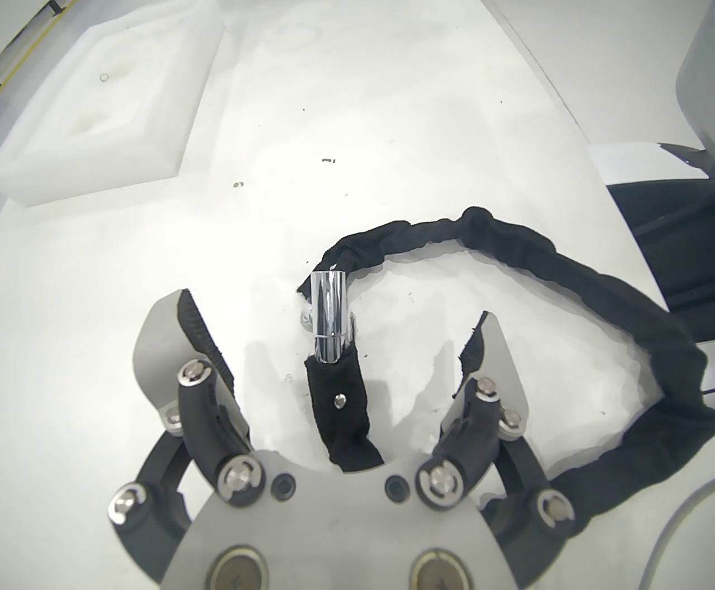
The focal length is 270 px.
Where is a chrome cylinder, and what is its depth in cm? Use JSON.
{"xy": [331, 326], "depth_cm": 13.4}
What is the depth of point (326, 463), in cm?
14.7
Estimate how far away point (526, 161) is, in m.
0.205
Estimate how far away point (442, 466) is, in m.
0.061
